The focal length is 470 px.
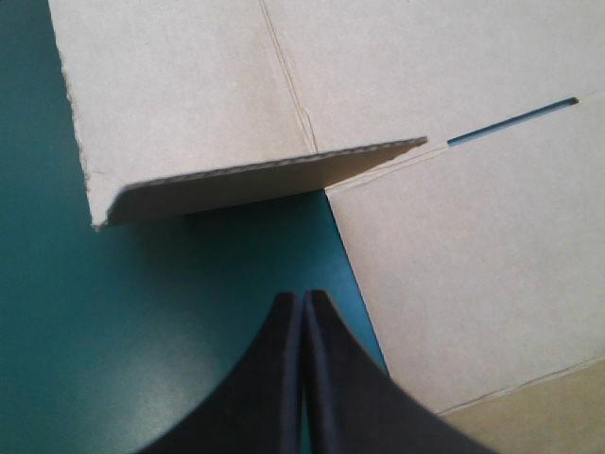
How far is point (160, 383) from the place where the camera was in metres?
0.189

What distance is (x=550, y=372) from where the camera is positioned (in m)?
0.173

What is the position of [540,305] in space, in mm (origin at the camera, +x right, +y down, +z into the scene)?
(92, 39, 180)

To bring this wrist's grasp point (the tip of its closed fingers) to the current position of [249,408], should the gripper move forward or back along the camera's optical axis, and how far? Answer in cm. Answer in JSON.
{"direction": "back", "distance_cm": 5.1}

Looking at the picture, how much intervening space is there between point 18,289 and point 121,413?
0.072 m

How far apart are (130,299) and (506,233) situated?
0.158m

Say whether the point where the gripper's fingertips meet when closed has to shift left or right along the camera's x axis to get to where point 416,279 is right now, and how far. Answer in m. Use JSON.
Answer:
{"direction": "right", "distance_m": 0.045}

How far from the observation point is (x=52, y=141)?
0.225 metres

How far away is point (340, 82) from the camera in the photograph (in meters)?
0.216

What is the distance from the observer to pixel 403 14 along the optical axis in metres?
0.222

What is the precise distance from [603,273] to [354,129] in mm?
113

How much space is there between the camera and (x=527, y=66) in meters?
0.208

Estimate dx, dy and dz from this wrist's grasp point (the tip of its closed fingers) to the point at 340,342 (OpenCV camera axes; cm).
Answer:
(0.6, -0.5, -3.0)

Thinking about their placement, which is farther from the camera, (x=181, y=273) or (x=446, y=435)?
(x=181, y=273)

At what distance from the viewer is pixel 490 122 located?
0.203 meters

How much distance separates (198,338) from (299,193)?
0.072m

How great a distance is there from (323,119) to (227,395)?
0.511ft

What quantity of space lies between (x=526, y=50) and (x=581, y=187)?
0.066m

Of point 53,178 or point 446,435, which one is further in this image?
point 53,178

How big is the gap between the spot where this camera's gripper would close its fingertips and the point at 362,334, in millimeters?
72

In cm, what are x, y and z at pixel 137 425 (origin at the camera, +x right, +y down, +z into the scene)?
(-6.4, 8.7, 18.6)

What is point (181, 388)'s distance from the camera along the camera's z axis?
18.8 centimetres

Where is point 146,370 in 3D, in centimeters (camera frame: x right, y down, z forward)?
(-6.2, 6.8, 19.1)

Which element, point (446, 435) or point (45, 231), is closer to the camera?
point (446, 435)

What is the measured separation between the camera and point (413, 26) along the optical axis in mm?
220
